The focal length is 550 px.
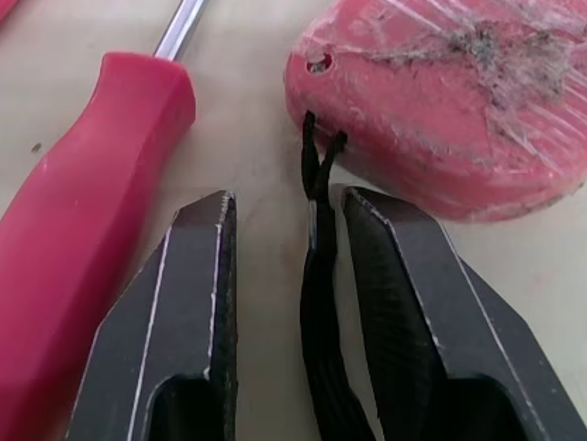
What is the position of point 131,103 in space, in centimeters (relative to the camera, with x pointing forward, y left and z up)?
(9.8, 3.0, 2.1)

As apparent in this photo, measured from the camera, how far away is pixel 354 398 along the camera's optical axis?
9.0 cm

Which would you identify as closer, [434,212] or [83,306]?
[83,306]

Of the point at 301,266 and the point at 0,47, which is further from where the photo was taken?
the point at 0,47

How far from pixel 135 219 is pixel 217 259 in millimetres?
23

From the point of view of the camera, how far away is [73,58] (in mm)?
123

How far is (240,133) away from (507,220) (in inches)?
2.14

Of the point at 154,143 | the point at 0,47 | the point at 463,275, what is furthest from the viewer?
the point at 0,47

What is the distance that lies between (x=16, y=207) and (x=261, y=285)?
0.043 metres

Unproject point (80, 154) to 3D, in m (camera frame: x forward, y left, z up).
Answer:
(0.092, 0.037, 0.011)

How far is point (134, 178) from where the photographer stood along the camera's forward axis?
0.301 ft

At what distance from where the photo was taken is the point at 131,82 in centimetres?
10.0

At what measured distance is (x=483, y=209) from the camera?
100 mm

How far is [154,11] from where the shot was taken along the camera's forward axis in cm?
13.1

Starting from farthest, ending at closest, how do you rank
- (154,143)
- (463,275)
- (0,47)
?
(0,47) → (154,143) → (463,275)

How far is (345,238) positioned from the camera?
0.346 feet

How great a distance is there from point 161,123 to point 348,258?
0.042 metres

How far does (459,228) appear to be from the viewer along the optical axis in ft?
0.349

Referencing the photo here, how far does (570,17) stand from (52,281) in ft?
0.355

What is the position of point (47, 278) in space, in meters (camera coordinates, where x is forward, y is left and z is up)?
(0.080, 0.037, -0.009)

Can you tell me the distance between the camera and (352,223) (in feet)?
0.329

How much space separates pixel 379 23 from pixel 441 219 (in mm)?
40

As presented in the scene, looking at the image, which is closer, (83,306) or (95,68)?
(83,306)
